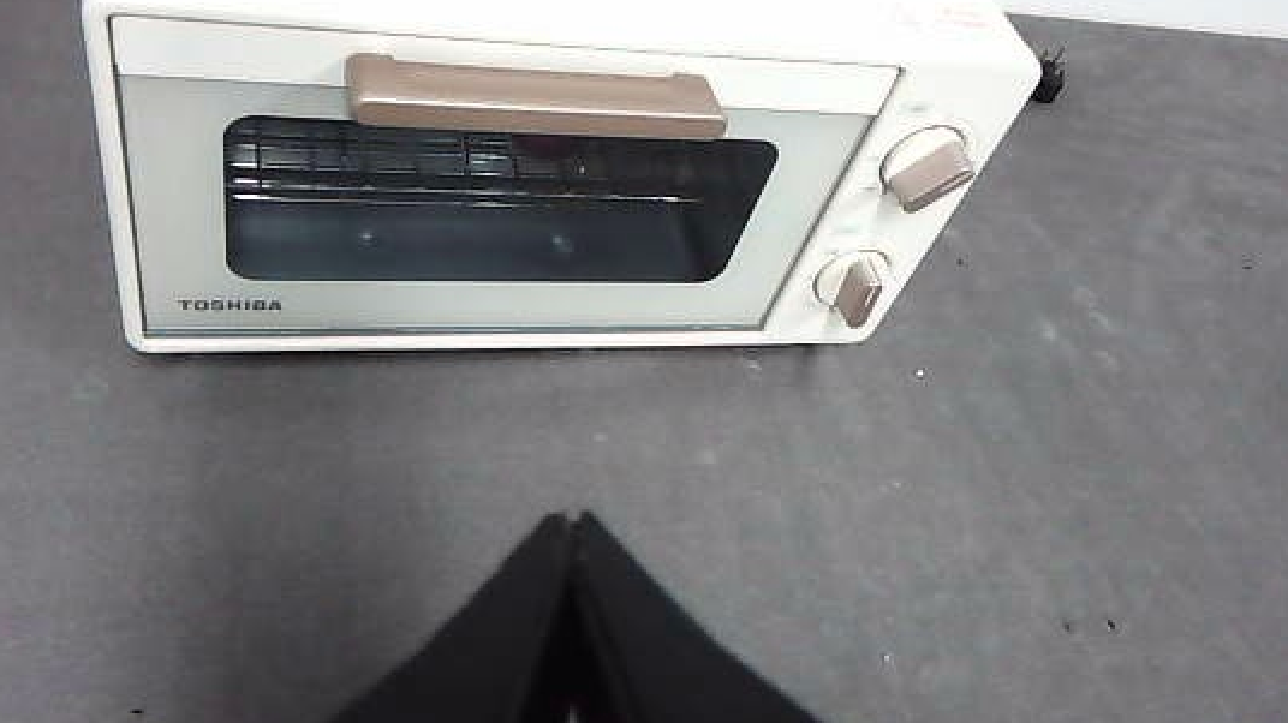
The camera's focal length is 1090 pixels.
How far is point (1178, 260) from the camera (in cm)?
73.5
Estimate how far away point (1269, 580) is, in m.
0.568
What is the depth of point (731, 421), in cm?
56.0
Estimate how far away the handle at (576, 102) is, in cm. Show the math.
Physical size ≈ 13.3 cm
Edge pixels: (347, 87), (724, 113)
Apparent size = √((724 - 347)² + (113 - 87)²) = 378 px
Distance from the camera = focal length × physical size / apparent size = 1090 × 13.3 / 378 = 38.4 cm
